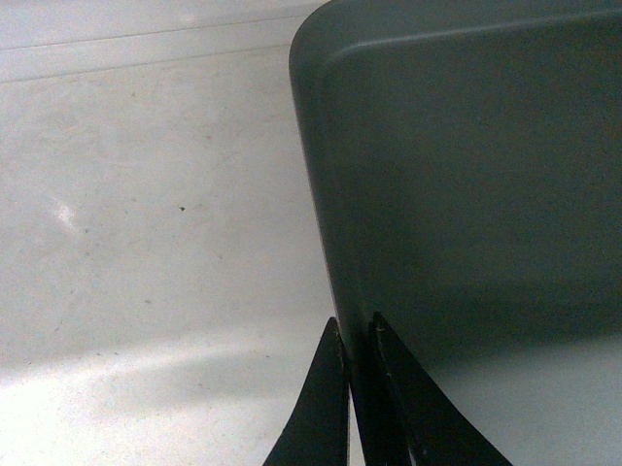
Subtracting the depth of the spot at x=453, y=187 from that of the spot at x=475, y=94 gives 2.1 cm.
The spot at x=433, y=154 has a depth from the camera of 12.8 cm.
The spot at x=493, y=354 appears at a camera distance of 10.0 cm.
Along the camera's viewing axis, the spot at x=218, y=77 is 27.8 cm out.
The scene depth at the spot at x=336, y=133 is 13.5 cm.
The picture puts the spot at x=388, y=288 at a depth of 10.9 cm.
